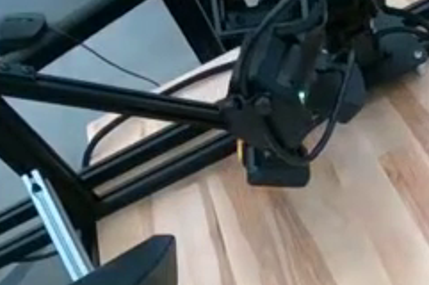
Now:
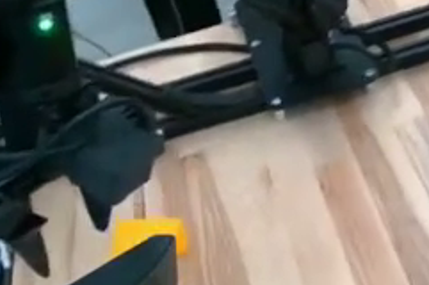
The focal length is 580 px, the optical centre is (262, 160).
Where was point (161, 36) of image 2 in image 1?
[202, 59]
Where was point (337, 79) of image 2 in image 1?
[387, 66]
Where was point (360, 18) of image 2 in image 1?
[399, 3]
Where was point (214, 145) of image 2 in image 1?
hidden
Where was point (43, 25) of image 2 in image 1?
moved
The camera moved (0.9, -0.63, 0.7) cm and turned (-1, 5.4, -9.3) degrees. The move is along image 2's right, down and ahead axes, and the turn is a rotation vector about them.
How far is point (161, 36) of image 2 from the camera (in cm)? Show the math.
Same point in image 1: (202, 59)
Lens distortion: small
Corrected for the turn = (202, 59) rotated by (1, -5.4, 9.3) degrees = (164, 34)
Parallax in x = 164 - 161 = 3 px, too small to triangulate
Depth ≈ 111.6 cm
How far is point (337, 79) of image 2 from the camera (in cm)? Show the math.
Same point in image 1: (387, 66)
Lens distortion: small
Corrected for the turn = (387, 66) rotated by (1, -5.4, 9.3) degrees = (345, 74)
Parallax in x = 345 - 337 = 8 px, too small to triangulate
Depth ≈ 63.2 cm
